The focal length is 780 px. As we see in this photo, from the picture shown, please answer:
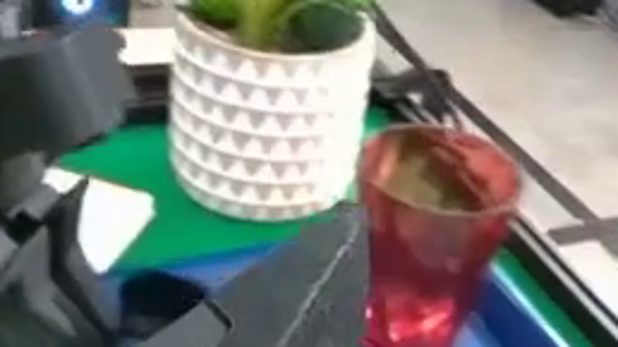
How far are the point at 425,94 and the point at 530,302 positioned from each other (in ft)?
0.812

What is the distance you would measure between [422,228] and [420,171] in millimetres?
69

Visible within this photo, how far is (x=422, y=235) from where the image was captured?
0.376 metres

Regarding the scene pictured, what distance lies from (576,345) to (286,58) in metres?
0.245

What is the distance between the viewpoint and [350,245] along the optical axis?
0.090 metres

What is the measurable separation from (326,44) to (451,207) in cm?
13.6

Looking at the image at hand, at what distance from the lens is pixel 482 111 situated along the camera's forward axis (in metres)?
2.484

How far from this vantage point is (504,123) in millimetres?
2432

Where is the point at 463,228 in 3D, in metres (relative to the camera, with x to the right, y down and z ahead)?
(0.075, 0.026, 0.371)

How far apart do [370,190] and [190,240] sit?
0.551ft

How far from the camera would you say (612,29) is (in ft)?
10.739

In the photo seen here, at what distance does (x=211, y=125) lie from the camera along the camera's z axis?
0.503 metres

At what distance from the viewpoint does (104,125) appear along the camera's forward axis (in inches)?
10.73

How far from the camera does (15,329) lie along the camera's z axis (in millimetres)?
291

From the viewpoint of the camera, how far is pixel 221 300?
0.254 ft

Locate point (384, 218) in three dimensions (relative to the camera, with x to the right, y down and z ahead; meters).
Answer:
(0.038, 0.022, 0.385)

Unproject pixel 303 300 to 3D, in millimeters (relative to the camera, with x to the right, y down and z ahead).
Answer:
(0, 12, 76)

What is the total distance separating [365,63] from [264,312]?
0.444m
